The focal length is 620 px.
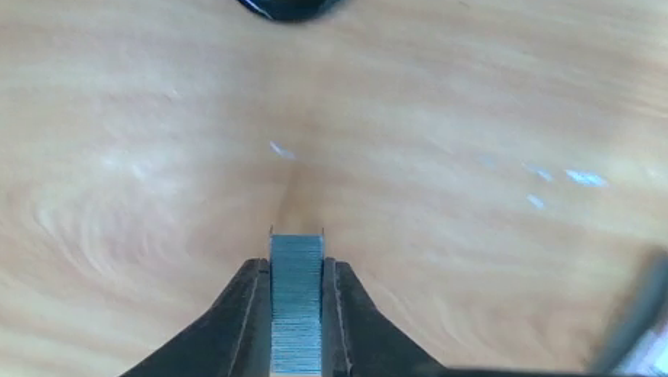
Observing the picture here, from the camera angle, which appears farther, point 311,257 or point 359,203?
point 359,203

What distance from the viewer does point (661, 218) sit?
0.171 metres

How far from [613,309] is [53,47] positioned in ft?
0.541

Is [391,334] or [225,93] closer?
[391,334]

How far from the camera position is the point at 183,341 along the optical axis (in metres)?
0.094

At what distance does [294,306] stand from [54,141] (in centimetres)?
7.7

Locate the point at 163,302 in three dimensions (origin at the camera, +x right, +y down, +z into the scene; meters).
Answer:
(-0.048, 0.032, 0.170)

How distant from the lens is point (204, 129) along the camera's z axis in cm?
16.0

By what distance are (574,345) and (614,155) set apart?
54 mm

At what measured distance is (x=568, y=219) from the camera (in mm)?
169

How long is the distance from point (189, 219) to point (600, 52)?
11.3cm

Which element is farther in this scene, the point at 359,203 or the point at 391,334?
the point at 359,203

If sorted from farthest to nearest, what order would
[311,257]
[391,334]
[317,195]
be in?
[317,195] → [311,257] → [391,334]

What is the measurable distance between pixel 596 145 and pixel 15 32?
150 millimetres

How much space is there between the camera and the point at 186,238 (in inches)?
6.55

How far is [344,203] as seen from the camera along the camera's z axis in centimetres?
16.6

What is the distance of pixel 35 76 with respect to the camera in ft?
0.507

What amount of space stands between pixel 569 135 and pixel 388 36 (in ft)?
0.175

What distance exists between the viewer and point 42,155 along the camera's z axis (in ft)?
0.523

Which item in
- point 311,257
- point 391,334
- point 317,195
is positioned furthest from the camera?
point 317,195

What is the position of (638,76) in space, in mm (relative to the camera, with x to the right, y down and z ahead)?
(76, -28, 161)

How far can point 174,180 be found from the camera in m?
0.163

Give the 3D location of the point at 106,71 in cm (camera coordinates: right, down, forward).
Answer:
(-5.8, -3.0, 15.5)
